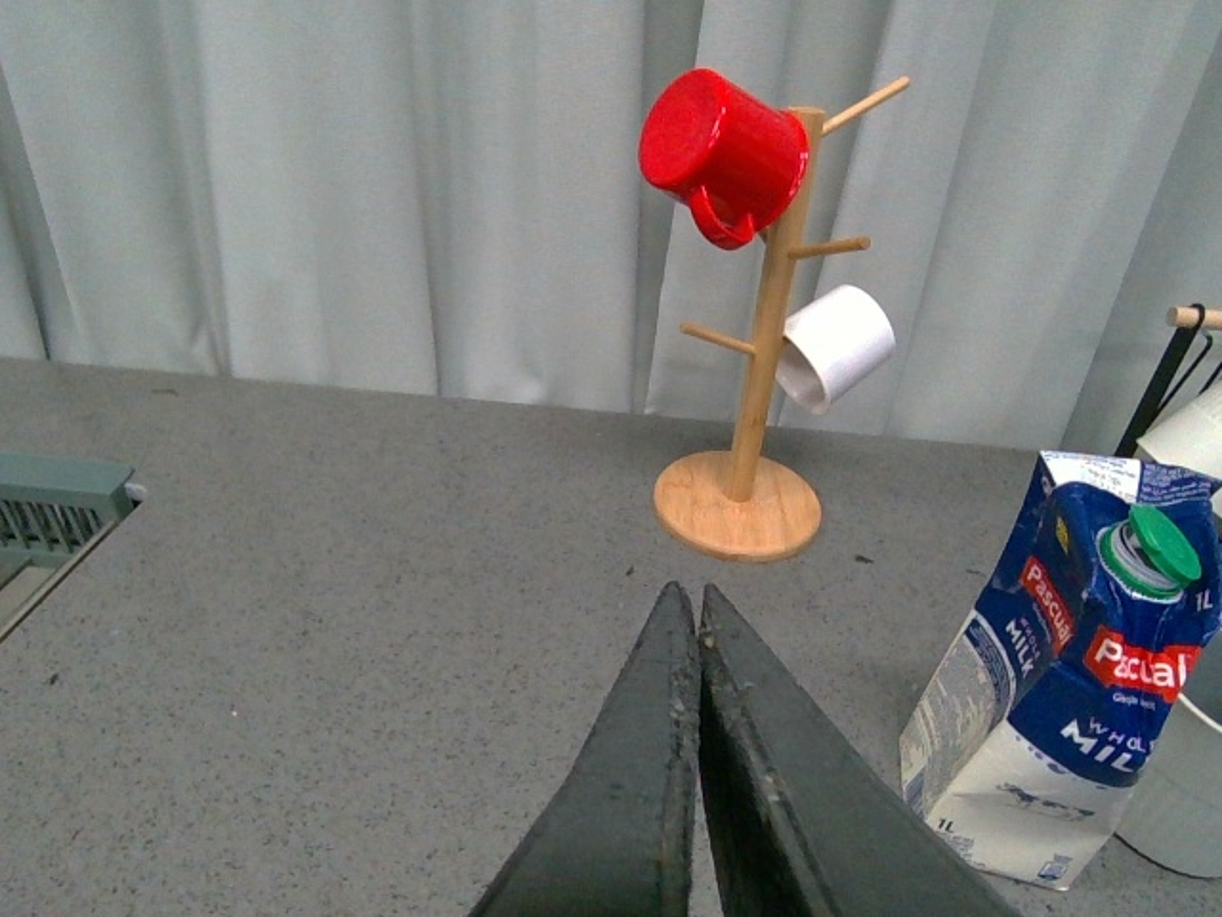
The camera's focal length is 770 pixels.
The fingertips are 28.5 cm off the table.
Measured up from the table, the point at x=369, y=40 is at 29.7 cm.
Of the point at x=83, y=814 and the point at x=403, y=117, the point at x=403, y=117 is higher.
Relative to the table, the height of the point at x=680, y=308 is 11.3 cm.
